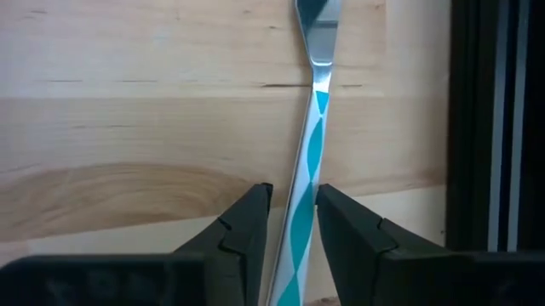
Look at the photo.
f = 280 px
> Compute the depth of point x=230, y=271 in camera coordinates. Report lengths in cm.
about 4.6 centimetres
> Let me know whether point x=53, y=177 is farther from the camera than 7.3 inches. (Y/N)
N
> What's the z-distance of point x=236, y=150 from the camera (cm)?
about 10.3 centimetres
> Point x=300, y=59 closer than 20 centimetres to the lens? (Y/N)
Y
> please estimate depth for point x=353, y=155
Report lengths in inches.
about 4.7 inches
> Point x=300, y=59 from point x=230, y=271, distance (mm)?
about 86 millimetres
